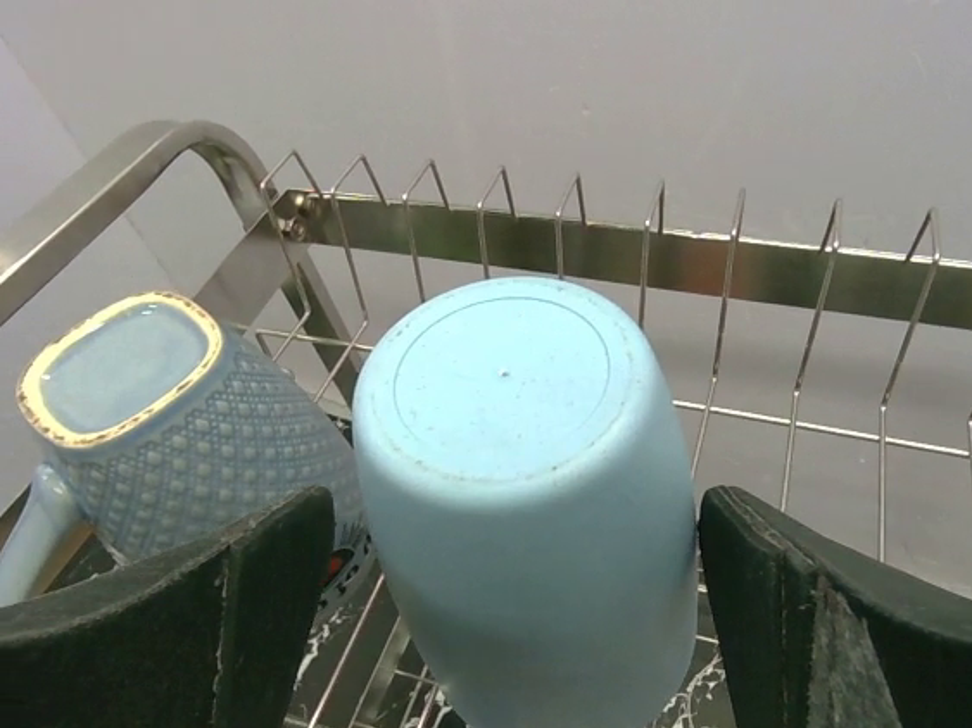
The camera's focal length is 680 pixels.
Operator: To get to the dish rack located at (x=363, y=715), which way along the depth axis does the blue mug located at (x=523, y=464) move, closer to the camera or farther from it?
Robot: farther
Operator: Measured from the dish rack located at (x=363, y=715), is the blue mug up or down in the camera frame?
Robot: up
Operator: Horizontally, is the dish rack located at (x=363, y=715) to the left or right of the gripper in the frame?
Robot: left
